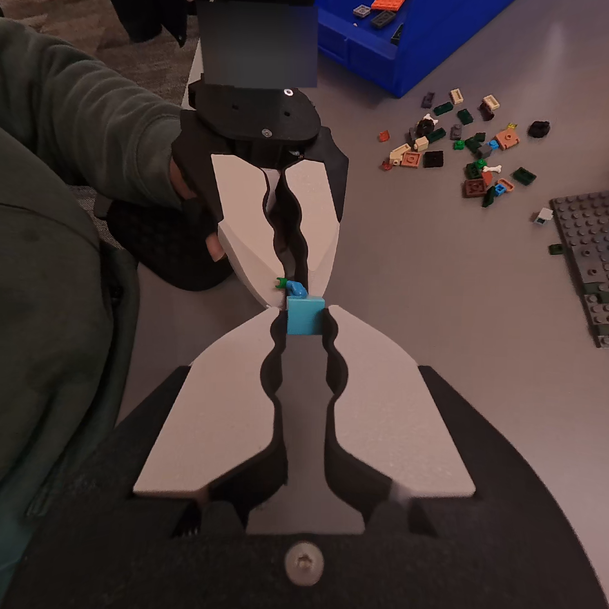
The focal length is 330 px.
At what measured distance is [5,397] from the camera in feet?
0.71

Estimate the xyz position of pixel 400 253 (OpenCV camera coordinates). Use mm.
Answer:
(84, -43, 293)

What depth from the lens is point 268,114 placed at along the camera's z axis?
0.20 meters

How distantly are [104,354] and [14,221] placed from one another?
117 millimetres

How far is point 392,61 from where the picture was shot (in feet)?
1.04

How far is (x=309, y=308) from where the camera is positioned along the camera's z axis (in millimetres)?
140

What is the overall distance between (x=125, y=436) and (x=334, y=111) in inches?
15.37

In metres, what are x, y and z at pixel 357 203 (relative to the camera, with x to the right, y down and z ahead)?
(0.050, -0.094, 0.323)

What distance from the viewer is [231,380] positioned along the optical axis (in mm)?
88

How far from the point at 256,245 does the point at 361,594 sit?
0.462 ft

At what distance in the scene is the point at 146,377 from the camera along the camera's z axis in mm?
292

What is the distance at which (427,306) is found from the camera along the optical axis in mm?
269

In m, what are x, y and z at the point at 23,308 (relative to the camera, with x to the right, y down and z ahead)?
(-0.202, 0.004, 0.238)

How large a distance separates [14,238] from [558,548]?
33.6 centimetres

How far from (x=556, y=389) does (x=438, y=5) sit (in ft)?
1.07

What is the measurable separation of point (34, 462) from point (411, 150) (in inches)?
16.03

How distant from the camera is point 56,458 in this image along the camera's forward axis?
23.3 cm

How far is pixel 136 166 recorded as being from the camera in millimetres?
300
